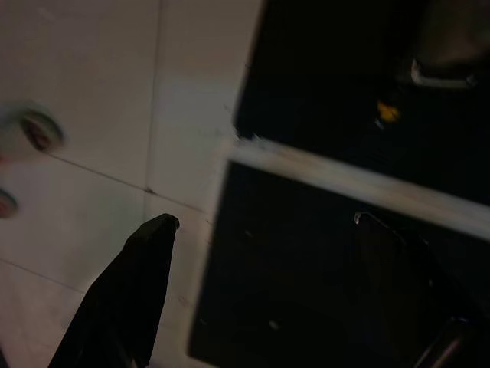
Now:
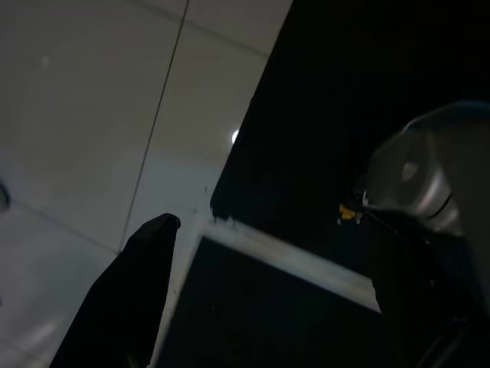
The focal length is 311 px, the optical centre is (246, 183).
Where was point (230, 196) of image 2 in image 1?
[252, 111]
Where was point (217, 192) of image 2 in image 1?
[238, 109]
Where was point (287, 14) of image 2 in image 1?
out of view
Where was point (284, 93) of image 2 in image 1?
out of view
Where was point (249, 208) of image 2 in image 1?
[275, 121]
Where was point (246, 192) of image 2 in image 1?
[270, 104]
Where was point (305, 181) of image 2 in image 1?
[336, 80]
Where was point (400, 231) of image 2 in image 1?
on the gripper
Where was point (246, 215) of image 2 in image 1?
[272, 131]
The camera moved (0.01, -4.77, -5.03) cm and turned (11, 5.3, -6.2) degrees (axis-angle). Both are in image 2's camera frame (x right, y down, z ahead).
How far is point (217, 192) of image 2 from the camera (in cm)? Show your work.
Match in image 1: (238, 109)
Lens distortion: small
Corrected for the turn = (238, 109) rotated by (-11, -5.3, 6.2) degrees = (214, 168)
Shift in y = 168 - 192 = -24 px
Pixels from centre = 168 - 183 = -15 px
Depth = (focal length * move down - pixels from centre * move ahead) / shift = (311 * (-4.77) - (-15) * (-5.03)) / (-24) = (-1483.47 - 75.45) / (-24) = -1558.92 / (-24) = 65.0 cm
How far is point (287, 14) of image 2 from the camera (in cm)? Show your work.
Match in image 1: out of view, so can't triangulate
Depth by eye ~ 53.4 cm
